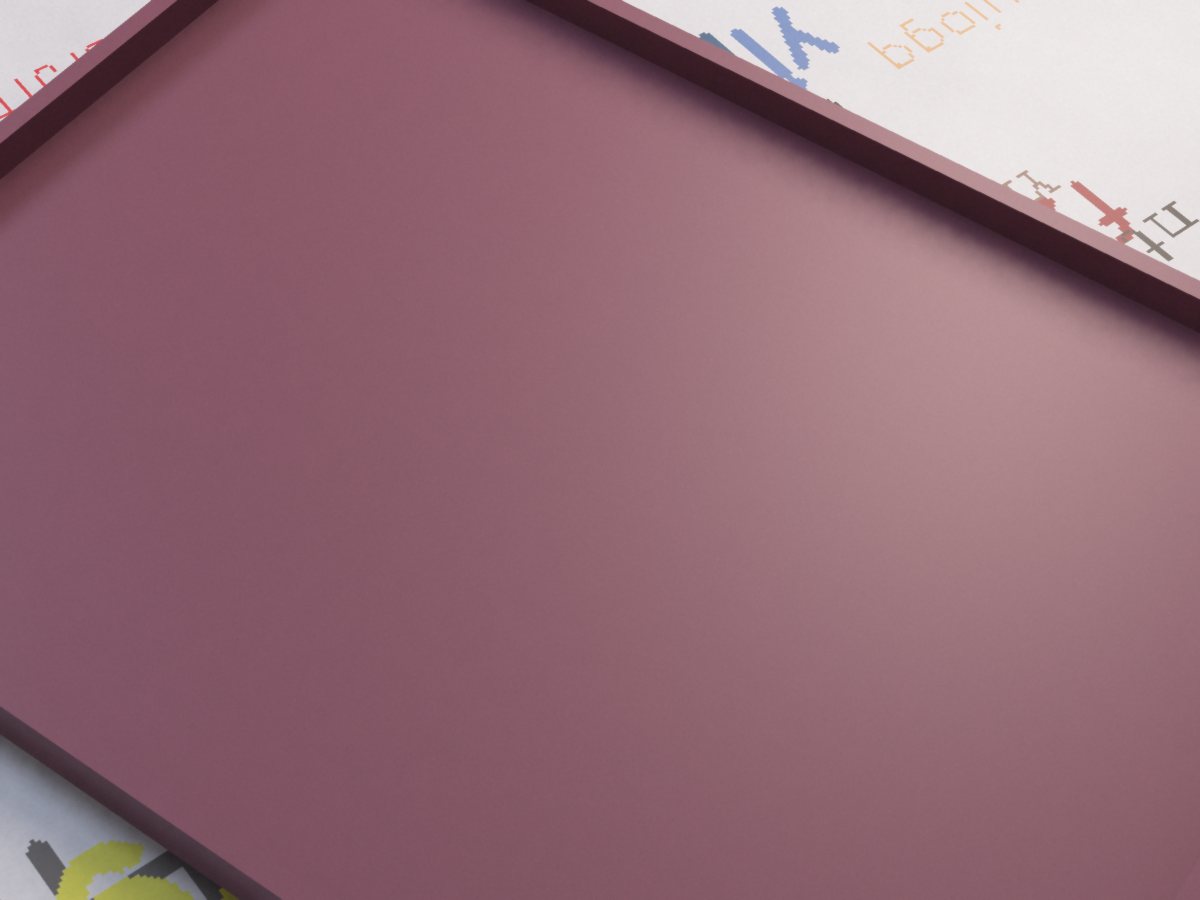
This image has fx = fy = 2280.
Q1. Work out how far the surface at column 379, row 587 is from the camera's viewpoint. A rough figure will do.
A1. 347 mm

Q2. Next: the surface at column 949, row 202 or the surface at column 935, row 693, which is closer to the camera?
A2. the surface at column 935, row 693

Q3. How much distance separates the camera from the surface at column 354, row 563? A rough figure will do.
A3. 349 mm

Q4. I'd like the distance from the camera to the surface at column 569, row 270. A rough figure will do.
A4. 387 mm

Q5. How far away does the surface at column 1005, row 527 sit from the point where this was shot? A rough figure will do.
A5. 357 mm

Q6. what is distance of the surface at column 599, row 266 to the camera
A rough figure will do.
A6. 388 mm

